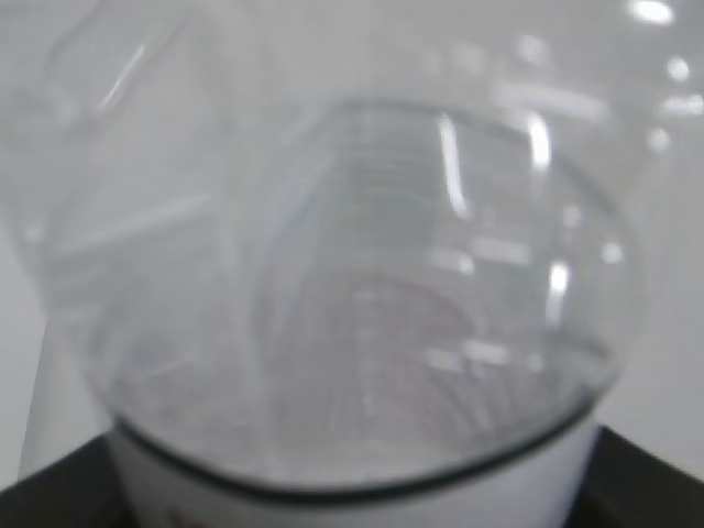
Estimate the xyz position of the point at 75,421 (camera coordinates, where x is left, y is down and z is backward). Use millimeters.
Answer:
(202, 129, -393)

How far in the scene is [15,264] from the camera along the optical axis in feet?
1.258

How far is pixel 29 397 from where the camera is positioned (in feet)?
1.306

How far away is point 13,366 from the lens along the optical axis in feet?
1.256

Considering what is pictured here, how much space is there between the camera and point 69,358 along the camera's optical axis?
0.408 meters

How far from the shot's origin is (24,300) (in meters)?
0.394

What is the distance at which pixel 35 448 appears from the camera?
1.278ft

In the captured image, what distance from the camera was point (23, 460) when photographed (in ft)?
1.271

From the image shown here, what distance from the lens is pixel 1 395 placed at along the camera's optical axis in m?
0.371

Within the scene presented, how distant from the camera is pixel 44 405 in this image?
0.398 meters
